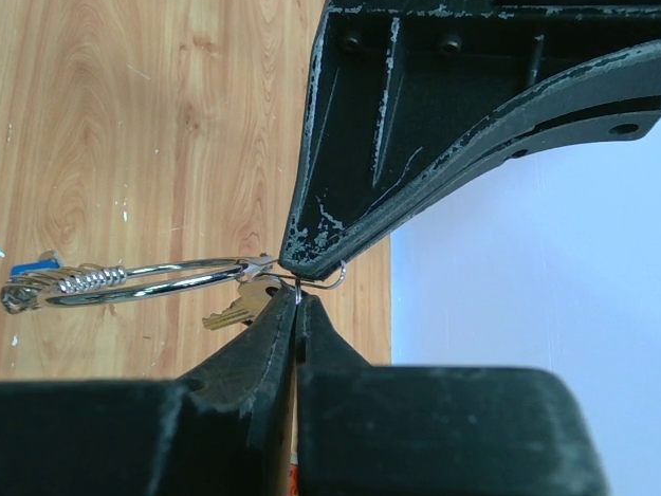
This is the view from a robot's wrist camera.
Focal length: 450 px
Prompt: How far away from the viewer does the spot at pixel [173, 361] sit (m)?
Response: 0.406 m

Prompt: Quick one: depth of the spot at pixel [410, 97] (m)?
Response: 0.135 m

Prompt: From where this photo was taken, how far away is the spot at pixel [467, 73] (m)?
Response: 0.131 m

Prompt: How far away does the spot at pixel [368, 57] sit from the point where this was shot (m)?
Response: 0.141 m

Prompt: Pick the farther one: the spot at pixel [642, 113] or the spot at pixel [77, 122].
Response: the spot at pixel [77, 122]

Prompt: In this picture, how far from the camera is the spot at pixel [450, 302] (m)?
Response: 0.739 m

